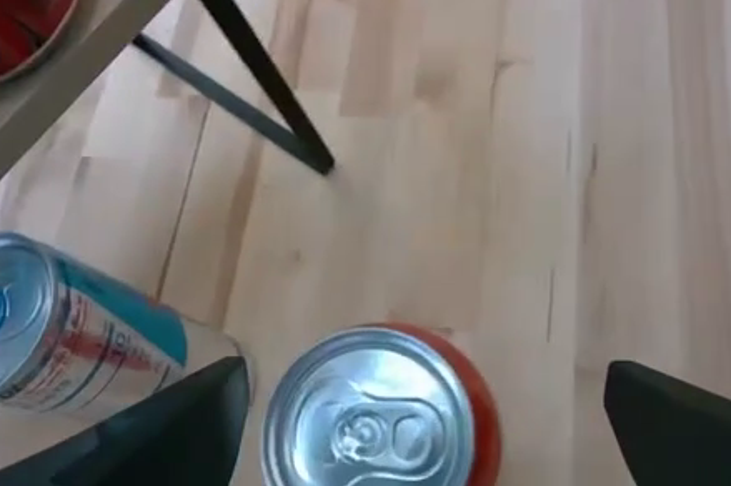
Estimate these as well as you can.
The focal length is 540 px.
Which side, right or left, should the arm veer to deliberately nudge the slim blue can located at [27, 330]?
left
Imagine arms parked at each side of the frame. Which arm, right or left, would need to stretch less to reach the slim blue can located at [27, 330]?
left
